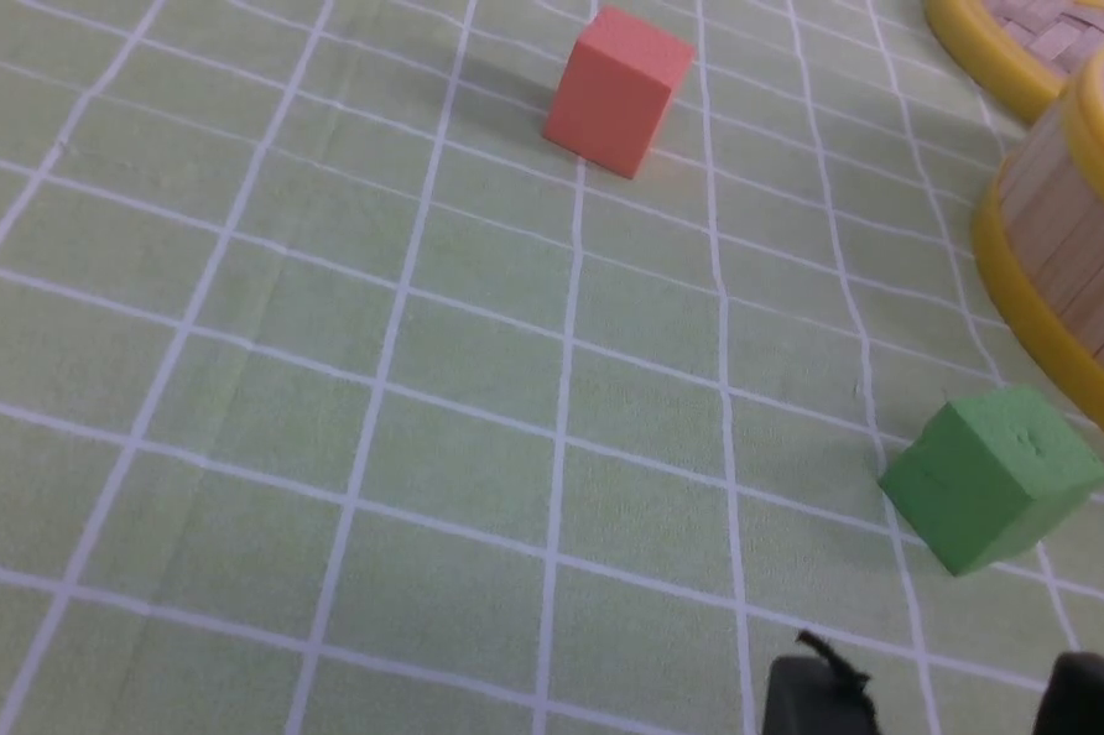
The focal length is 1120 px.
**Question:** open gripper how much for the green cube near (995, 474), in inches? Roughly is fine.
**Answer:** 2 inches.

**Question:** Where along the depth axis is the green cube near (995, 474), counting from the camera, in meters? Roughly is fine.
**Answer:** 0.28 meters.

